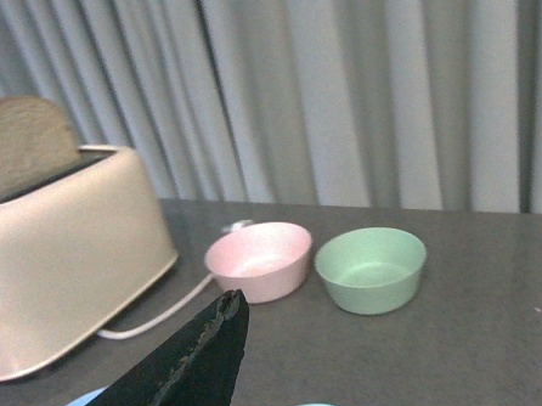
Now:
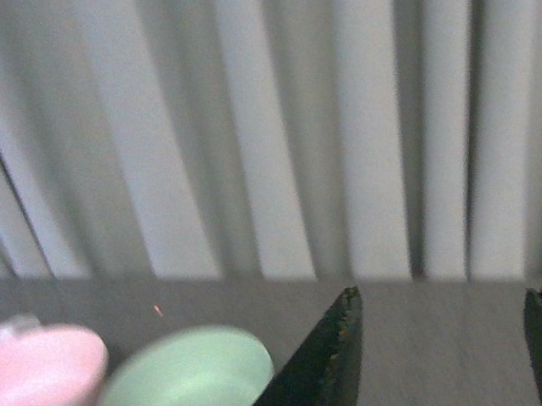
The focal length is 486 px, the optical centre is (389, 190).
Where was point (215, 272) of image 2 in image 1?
[365, 203]
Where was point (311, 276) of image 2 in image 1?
[440, 208]
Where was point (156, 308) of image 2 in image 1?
[326, 223]
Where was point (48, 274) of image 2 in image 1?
[244, 199]
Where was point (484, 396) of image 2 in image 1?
out of view
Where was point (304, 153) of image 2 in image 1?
[441, 110]
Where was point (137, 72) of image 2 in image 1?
[327, 47]
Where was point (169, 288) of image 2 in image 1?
[333, 211]
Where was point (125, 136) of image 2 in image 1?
[312, 94]
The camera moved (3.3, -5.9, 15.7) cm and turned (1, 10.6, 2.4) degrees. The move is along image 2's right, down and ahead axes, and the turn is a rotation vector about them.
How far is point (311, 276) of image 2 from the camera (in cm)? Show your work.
Match in image 1: (440, 208)
Lens distortion: small
Corrected for the turn = (440, 208) rotated by (-1, -10.6, -2.4) degrees = (351, 216)
Shift in y = 216 - 276 = -60 px
Pixels from centre = 216 - 190 = 26 px
Depth = (focal length * move down - pixels from centre * move ahead) / shift = (486 * (-5.9) - 26 * 15.7) / (-60) = (-2867.4 - 408.2) / (-60) = -3275.6 / (-60) = 54.6 cm
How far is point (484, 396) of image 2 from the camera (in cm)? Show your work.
Match in image 1: out of view, so can't triangulate
Depth by eye ≈ 38.5 cm
